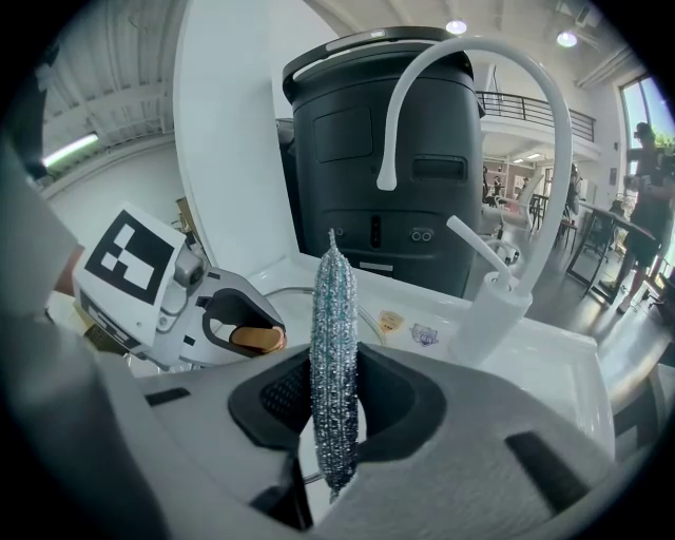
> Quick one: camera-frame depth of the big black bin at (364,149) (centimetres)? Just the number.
32.5
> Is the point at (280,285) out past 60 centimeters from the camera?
no
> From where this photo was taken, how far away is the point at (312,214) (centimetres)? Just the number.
49.2
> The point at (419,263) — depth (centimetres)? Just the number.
40.1
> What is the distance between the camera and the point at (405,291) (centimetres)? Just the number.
26.2
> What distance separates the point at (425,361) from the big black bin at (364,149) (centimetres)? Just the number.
41.1
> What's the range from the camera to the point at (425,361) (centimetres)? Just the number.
6.8
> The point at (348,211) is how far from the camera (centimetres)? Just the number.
41.8
